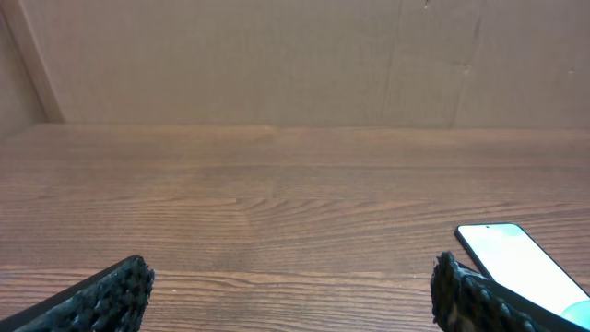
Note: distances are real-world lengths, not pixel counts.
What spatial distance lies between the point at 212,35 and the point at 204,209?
0.334 metres

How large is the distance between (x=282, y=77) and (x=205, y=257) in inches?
14.98

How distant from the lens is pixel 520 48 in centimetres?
54.1

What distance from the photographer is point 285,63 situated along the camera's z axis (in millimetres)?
564

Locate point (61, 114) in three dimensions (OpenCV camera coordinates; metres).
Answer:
(-0.497, -0.110, 0.628)

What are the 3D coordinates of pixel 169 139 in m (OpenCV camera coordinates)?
(-0.240, -0.051, 0.568)

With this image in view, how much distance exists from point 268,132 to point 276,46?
0.523 ft

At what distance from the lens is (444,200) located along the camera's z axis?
40.2 centimetres

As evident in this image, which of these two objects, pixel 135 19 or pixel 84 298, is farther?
pixel 135 19

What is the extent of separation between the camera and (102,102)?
61.1 cm

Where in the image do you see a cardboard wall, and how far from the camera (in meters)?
(295, 64), 0.564 meters

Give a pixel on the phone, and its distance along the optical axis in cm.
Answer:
(516,263), 29.9 cm

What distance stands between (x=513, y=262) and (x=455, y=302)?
283 millimetres

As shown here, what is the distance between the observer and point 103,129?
608 mm

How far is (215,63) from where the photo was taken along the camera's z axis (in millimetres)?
567

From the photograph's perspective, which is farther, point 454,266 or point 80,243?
point 80,243

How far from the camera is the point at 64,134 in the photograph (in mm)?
592

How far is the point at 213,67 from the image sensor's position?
57.1 centimetres

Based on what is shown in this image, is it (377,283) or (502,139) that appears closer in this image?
(377,283)
